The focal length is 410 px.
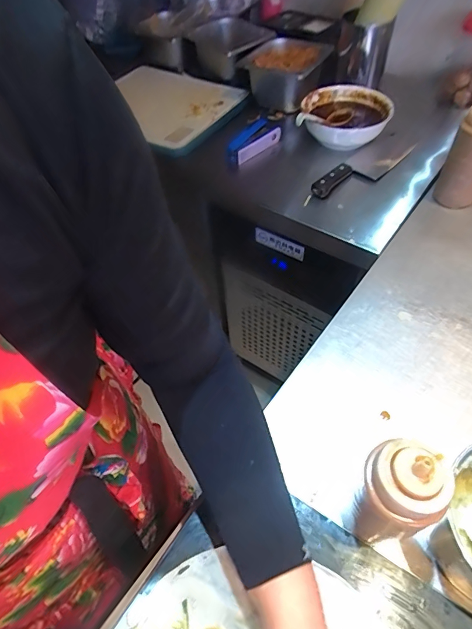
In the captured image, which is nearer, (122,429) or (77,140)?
(77,140)

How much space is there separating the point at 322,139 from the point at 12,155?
0.757 meters

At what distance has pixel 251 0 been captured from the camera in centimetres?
105.3

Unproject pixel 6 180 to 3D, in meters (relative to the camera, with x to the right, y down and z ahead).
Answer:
(-0.095, -0.055, 0.170)

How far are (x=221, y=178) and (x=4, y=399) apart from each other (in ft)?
2.348

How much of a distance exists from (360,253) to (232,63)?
580 mm

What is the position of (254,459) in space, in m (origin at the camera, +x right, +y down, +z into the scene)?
(0.015, 0.115, 0.327)

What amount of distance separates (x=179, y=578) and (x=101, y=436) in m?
0.152

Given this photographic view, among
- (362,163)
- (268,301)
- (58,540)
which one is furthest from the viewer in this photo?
(268,301)

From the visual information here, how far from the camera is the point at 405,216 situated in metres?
0.757

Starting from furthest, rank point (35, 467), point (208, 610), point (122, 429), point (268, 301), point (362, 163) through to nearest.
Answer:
1. point (268, 301)
2. point (362, 163)
3. point (122, 429)
4. point (208, 610)
5. point (35, 467)

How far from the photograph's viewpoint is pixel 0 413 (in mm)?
191

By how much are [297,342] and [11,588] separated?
78.7cm

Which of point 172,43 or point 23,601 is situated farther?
point 172,43

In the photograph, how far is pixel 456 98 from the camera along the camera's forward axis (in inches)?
37.27

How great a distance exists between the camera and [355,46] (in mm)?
829

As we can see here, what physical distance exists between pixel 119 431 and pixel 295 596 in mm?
227

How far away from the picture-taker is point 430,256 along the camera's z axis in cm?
65.3

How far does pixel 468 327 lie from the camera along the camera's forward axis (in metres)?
0.571

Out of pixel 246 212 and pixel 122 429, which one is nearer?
pixel 122 429

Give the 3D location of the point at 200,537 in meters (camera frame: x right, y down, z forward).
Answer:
(-0.035, 0.221, 0.408)

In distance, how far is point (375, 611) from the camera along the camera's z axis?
36.6 cm

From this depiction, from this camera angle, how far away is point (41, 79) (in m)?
0.168
